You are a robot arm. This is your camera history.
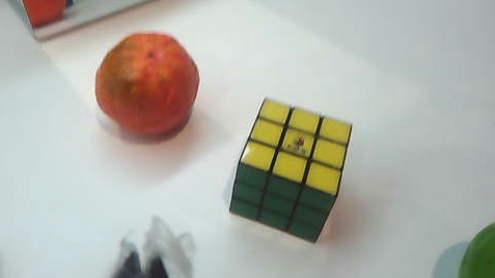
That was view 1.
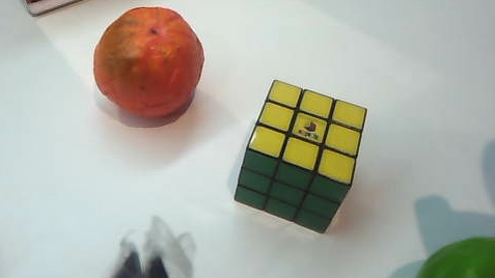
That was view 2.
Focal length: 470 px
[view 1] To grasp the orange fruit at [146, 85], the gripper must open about 2.8 inches.
